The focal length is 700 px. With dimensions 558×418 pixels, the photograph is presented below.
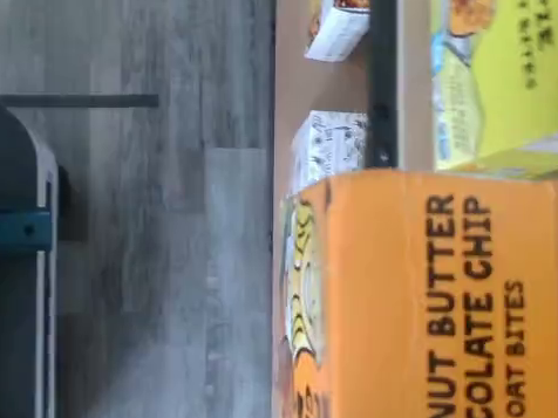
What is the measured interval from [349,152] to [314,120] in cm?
5.7

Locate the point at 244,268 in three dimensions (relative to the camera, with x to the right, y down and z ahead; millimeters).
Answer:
(-52, 90, 1061)

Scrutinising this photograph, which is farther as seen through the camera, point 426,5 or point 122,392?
point 122,392

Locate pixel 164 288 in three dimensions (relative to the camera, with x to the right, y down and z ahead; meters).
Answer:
(-0.171, 0.119, 1.046)

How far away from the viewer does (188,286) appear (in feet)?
3.444

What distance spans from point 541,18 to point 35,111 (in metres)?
0.923

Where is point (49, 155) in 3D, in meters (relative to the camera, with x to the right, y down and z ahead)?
(-0.254, -0.060, 0.778)

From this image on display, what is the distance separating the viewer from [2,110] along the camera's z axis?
28.35 inches

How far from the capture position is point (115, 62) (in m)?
1.069

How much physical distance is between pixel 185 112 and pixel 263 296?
303 mm

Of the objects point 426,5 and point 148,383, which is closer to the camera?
point 426,5

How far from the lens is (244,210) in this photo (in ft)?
3.510

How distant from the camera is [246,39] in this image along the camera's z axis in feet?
3.592

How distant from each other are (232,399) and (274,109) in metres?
0.432

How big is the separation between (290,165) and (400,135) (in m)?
0.661

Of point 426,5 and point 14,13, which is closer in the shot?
point 426,5

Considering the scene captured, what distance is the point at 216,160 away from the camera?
1.072m

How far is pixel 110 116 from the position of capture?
1061 millimetres

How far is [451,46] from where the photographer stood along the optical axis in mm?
325

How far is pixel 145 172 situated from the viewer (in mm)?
1059

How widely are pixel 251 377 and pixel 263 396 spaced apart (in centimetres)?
3.2
